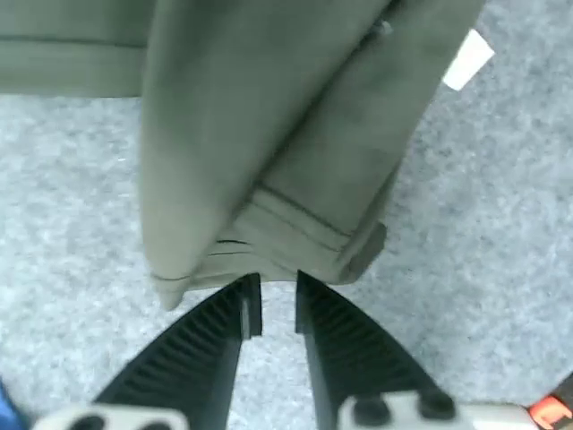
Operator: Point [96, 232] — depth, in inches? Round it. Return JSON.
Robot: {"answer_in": 7}
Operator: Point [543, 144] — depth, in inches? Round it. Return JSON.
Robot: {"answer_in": 7}
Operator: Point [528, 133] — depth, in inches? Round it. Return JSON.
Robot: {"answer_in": 7}
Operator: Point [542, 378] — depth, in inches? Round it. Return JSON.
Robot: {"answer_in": 9}
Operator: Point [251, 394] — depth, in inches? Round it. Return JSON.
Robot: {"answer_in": 9}
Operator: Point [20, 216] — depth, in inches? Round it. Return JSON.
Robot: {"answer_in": 7}
